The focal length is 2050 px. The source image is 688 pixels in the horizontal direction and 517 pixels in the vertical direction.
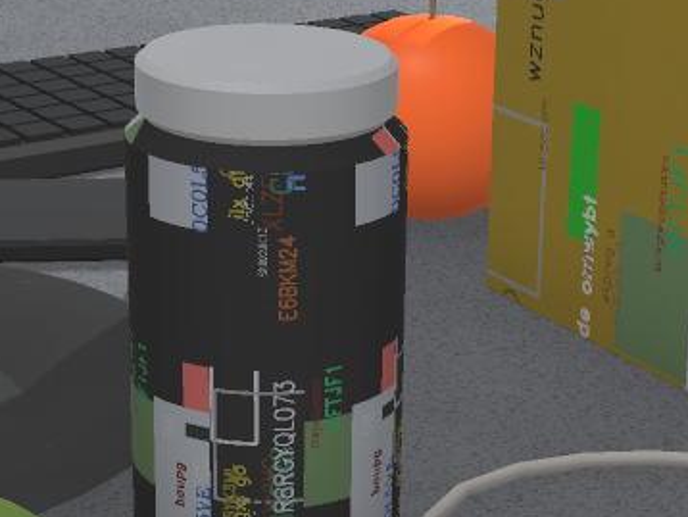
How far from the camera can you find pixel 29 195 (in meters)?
0.788

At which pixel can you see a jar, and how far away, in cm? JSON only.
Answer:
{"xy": [266, 298], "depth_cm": 48.7}

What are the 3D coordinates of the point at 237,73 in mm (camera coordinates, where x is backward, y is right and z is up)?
(-482, -25, 43)

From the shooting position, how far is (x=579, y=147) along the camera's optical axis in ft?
2.173

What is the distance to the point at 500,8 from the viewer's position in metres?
0.687

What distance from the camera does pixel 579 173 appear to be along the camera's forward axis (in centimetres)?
66.5

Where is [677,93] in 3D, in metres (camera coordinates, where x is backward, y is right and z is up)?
(-0.616, 0.101, 0.050)

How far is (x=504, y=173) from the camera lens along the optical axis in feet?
2.299

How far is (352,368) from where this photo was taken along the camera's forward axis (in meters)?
0.501

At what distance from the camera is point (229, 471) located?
50.3cm

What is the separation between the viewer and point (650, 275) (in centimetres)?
64.2
